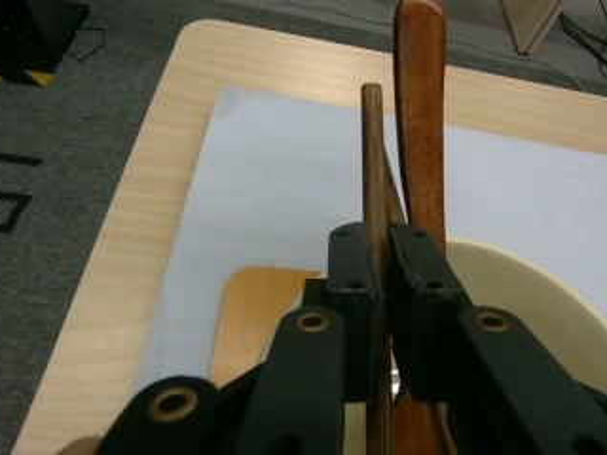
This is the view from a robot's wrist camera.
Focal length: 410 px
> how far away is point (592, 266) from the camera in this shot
The depth is 0.218 metres.
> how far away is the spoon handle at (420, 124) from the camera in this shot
The depth is 0.124 metres.
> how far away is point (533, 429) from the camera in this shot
The depth is 0.046 metres.
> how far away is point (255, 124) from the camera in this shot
The depth is 0.242 metres.
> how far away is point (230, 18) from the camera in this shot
The depth is 1.379 metres.
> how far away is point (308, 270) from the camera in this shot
The depth is 0.196 metres.
